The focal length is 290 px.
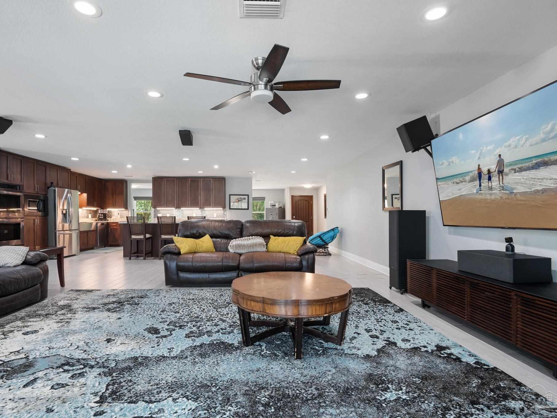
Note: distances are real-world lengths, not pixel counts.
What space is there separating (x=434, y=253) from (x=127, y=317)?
3668 mm

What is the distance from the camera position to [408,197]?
4.41 m

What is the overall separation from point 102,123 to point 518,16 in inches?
179

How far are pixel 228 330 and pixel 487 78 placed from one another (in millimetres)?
3391

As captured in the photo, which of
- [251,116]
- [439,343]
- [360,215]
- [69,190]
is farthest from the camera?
[69,190]

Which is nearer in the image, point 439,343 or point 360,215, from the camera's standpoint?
point 439,343

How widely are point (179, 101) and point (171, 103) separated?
0.36ft

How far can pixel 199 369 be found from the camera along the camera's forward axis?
185cm

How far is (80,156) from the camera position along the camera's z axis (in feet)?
20.1

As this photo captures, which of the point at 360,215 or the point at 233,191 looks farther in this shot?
the point at 233,191

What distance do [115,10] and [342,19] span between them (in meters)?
1.47

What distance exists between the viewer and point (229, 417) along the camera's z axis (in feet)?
4.61

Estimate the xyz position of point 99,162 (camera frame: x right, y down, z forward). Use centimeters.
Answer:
(-432, -113, 676)

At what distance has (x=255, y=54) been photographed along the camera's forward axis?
92.3 inches

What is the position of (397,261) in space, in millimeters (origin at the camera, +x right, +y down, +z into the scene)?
(1552, 697, 3869)

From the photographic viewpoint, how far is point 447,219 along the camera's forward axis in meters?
3.36

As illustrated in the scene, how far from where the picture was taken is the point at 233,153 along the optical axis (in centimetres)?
602

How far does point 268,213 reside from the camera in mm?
13212

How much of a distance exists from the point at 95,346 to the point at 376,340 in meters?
2.20

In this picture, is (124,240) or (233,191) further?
(233,191)

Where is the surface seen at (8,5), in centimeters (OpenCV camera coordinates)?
(-168, -127, 172)

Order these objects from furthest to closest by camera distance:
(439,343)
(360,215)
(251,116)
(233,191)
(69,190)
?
(233,191)
(69,190)
(360,215)
(251,116)
(439,343)

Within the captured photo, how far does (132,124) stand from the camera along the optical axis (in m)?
4.02
